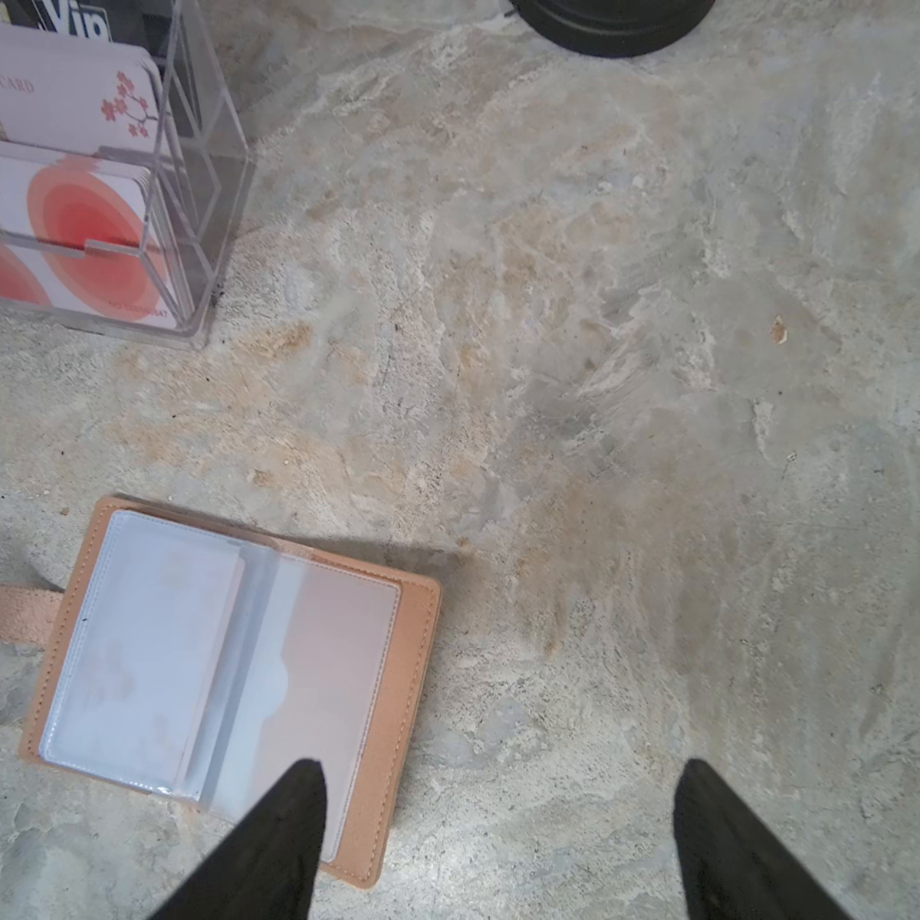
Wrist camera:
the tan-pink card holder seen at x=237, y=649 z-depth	22 centimetres.
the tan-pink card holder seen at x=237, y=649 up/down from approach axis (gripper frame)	7 centimetres down.
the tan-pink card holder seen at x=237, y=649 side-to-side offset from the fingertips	11 centimetres left.
